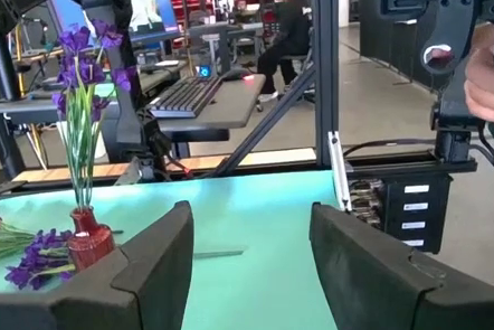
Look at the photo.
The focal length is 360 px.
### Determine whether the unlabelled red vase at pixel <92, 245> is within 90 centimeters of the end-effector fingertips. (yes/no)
Yes.

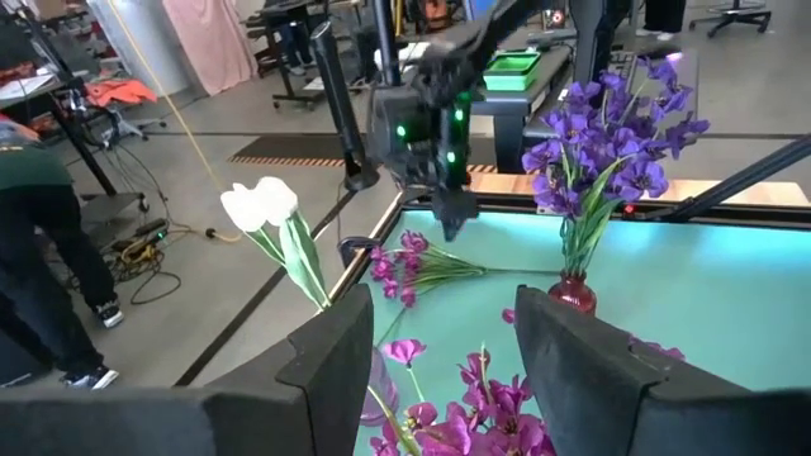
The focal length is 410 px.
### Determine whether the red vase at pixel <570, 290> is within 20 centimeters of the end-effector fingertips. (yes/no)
No.

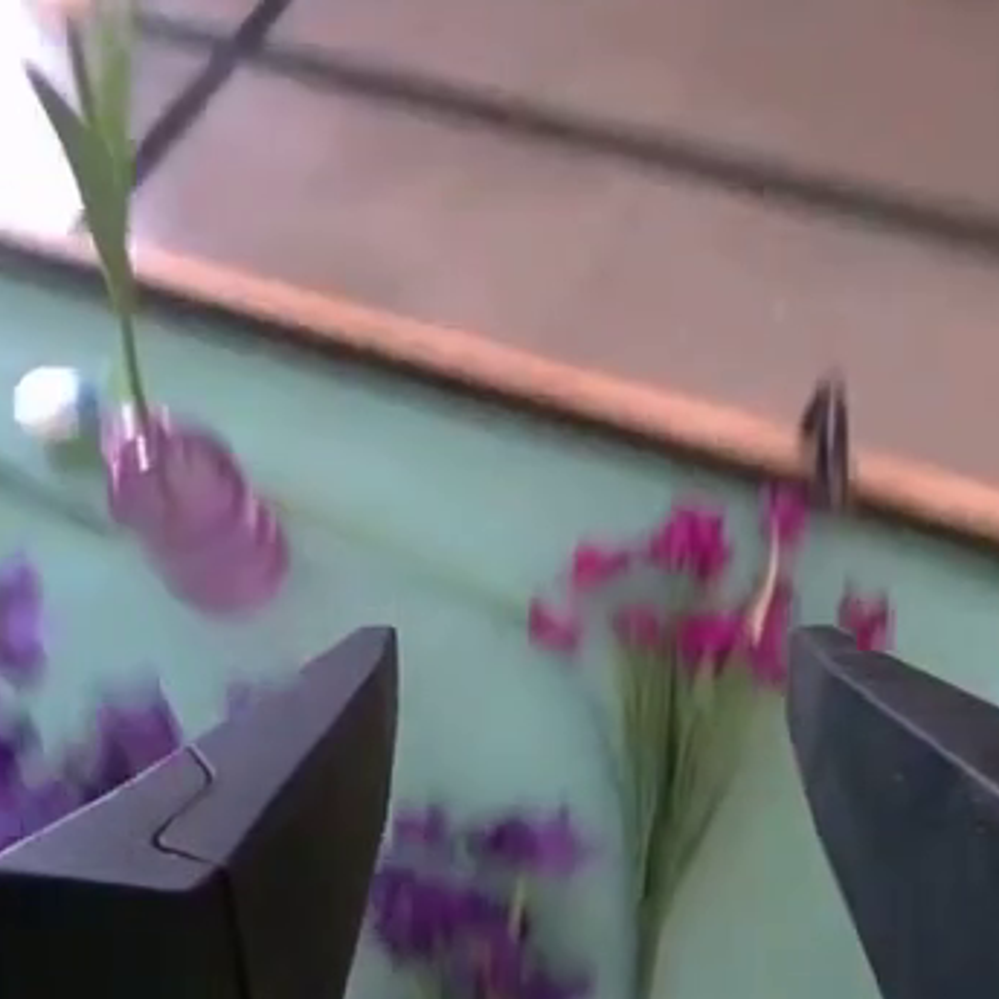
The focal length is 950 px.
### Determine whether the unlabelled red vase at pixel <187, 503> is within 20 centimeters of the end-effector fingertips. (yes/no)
No.

